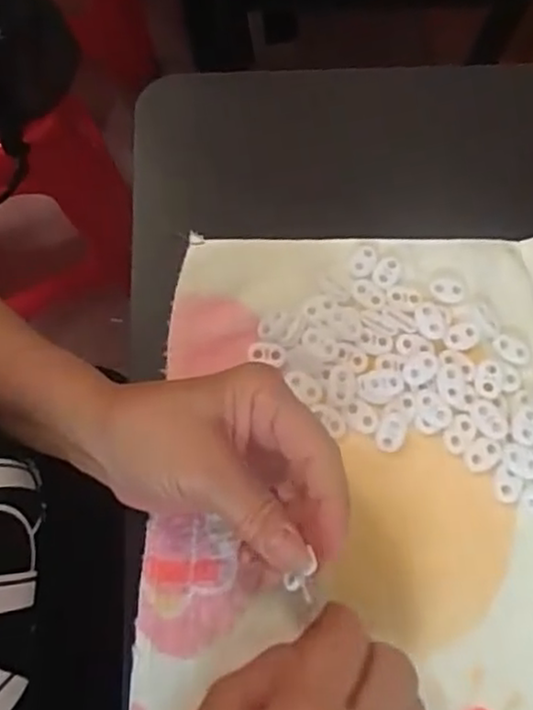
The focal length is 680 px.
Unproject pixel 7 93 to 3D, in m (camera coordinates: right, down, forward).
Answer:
(-0.290, -0.293, 0.709)

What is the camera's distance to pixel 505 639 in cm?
37.8

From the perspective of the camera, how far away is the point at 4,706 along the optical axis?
317 mm

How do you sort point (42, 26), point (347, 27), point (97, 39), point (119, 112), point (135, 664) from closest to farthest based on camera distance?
point (135, 664), point (42, 26), point (347, 27), point (97, 39), point (119, 112)

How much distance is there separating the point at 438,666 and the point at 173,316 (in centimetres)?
22.4

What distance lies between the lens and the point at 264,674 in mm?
321

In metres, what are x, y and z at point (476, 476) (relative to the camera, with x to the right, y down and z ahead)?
(0.114, 0.061, 0.392)

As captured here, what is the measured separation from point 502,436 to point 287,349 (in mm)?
126

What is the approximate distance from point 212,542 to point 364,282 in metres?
0.166

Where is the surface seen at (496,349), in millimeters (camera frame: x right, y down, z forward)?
(133, -7, 404)

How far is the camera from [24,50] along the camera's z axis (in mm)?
693

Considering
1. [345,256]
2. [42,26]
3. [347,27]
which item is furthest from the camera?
[347,27]

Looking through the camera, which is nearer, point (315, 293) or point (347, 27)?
point (315, 293)

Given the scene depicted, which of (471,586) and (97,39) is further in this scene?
(97,39)

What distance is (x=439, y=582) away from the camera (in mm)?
384

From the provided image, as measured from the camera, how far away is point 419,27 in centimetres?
79.9

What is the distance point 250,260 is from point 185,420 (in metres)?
0.143

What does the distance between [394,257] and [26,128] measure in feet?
1.664

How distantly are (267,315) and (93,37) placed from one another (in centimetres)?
112.5

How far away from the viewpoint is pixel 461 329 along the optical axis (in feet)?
1.329

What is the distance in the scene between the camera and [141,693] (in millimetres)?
367

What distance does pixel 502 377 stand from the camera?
0.397 meters
